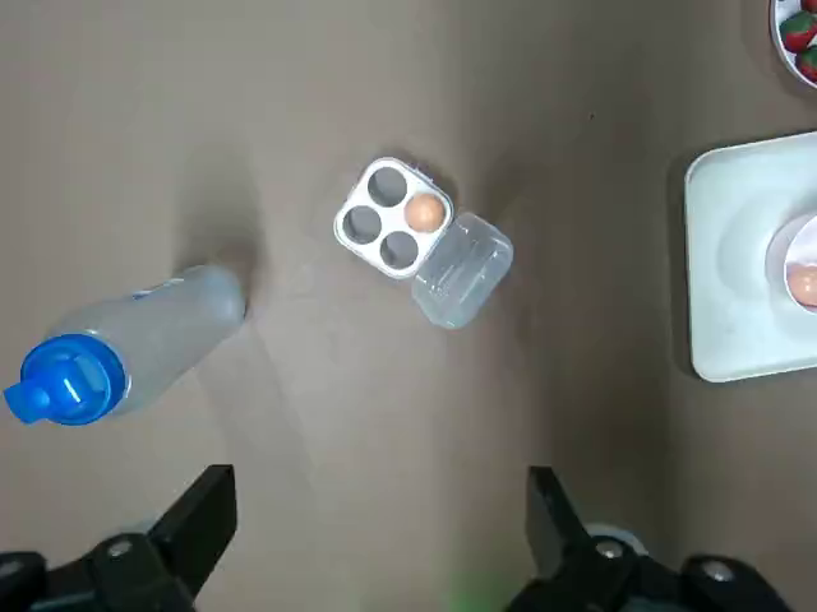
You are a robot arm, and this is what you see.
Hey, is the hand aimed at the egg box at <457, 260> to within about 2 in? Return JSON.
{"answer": false}
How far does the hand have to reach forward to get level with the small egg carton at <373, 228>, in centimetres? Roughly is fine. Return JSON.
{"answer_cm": 39}
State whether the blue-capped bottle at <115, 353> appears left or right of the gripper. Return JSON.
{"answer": "left"}
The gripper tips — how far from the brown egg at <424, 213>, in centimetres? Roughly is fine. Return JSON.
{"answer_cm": 37}
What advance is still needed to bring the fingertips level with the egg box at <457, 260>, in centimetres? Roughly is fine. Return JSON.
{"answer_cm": 35}
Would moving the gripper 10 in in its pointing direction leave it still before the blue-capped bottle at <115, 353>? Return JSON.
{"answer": false}
